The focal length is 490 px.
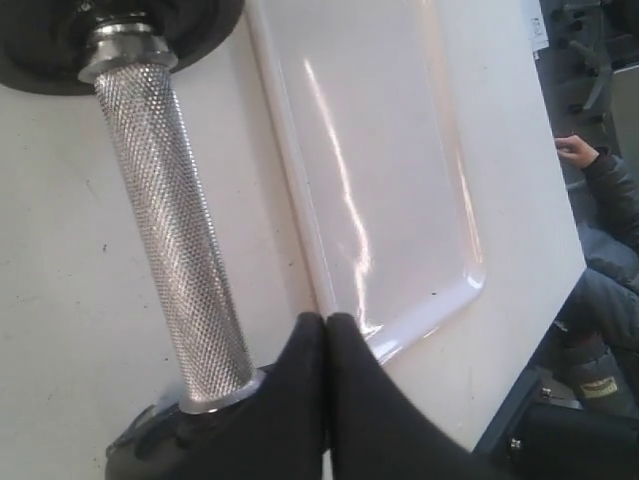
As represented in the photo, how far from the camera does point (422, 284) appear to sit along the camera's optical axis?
0.368 metres

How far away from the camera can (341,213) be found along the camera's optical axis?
1.035 ft

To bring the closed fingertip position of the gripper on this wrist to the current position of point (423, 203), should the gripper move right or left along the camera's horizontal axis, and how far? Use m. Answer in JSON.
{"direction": "right", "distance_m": 0.082}

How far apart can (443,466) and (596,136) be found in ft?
14.997

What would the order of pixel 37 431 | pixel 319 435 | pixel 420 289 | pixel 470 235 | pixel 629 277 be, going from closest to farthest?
1. pixel 319 435
2. pixel 37 431
3. pixel 420 289
4. pixel 470 235
5. pixel 629 277

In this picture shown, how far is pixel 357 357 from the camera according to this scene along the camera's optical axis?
0.305 ft

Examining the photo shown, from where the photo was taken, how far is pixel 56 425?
0.185 meters

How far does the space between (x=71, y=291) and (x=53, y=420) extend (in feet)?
0.156

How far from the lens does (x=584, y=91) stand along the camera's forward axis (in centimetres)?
387.8

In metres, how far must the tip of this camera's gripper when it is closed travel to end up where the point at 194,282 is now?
0.074

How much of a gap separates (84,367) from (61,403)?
14 mm

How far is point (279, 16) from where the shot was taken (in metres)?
0.301

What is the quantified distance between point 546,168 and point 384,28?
12.62 inches

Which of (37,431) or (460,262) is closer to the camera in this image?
(37,431)

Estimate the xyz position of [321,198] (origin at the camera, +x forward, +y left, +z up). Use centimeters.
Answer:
(30.4, -0.3, 1.2)

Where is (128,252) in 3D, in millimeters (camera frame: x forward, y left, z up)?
(212, 81, -15)

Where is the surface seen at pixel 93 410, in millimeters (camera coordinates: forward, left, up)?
(195, 88, -75)

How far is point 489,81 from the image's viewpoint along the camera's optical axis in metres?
0.507

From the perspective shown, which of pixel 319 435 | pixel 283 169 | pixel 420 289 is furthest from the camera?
pixel 420 289

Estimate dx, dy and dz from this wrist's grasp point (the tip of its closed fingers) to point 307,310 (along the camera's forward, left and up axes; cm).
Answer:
(16.1, 0.8, -2.1)

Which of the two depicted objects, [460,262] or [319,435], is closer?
[319,435]

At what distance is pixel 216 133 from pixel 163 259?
100 millimetres

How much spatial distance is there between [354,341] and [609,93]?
4620 millimetres

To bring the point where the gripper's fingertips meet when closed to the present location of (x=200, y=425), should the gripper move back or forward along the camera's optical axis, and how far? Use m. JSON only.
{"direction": "forward", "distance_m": 0.055}

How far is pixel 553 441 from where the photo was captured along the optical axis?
404 mm

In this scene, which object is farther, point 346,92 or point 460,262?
point 460,262

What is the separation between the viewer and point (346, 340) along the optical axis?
0.099 meters
